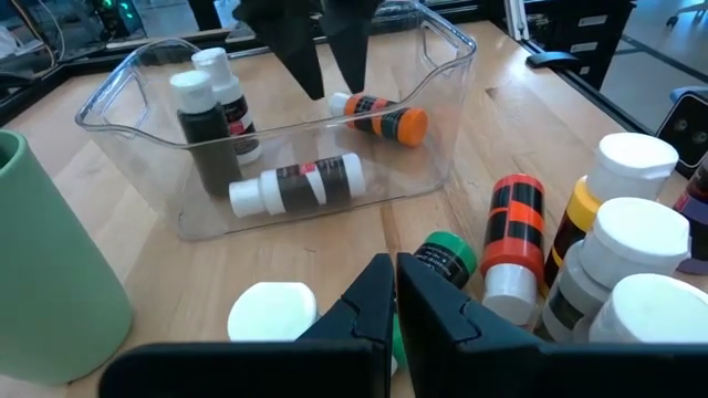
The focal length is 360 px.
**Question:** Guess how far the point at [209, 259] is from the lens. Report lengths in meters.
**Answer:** 0.252 m

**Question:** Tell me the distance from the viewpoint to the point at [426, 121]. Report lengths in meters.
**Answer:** 0.228 m

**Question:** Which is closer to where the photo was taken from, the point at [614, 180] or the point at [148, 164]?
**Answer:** the point at [614, 180]

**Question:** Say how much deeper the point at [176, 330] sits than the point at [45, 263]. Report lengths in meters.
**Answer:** 0.057 m

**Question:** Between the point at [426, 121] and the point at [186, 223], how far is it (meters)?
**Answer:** 0.181 m

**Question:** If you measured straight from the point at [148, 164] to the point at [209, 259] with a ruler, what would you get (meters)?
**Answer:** 0.076 m

